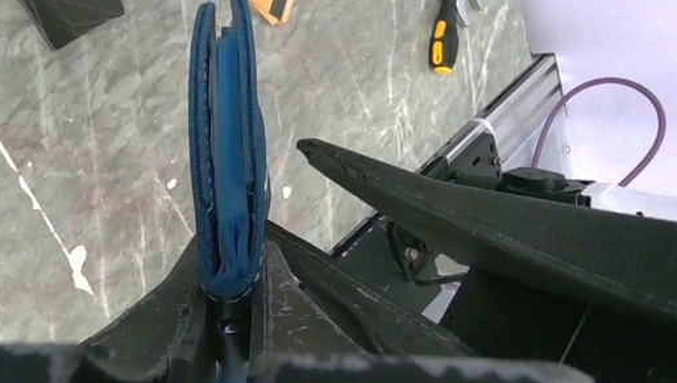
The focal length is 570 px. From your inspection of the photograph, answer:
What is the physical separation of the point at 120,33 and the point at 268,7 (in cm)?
12.3

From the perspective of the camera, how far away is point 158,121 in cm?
37.2

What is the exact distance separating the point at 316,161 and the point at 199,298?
7.9cm

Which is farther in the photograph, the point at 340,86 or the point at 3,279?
the point at 340,86

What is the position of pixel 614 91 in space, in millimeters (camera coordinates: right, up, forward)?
(341, 126, 756)

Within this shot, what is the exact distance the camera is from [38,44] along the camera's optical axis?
31.1cm

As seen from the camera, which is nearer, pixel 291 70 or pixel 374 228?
pixel 291 70

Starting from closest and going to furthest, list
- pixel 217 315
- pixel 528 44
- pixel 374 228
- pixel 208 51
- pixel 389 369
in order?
pixel 389 369, pixel 217 315, pixel 208 51, pixel 374 228, pixel 528 44

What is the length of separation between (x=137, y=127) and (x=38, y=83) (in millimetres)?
68

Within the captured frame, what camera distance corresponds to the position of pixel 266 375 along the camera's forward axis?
1.30 inches

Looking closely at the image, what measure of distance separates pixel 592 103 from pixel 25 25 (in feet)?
2.285

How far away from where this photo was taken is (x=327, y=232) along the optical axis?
19.75 inches

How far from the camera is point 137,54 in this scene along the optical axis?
0.357 metres

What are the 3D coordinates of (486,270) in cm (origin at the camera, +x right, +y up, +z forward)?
(4.7, -2.6, 19.3)

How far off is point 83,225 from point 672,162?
71.1 centimetres

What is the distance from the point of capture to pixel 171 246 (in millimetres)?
388

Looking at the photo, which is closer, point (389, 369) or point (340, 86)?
point (389, 369)

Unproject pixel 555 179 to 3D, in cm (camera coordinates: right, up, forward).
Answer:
(19.2, 1.1, 53.9)

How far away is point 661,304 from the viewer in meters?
0.133

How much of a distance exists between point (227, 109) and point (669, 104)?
29.17 inches

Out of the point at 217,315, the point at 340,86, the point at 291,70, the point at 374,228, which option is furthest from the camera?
the point at 374,228

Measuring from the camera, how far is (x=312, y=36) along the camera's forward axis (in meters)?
0.469

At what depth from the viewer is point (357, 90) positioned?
514 mm
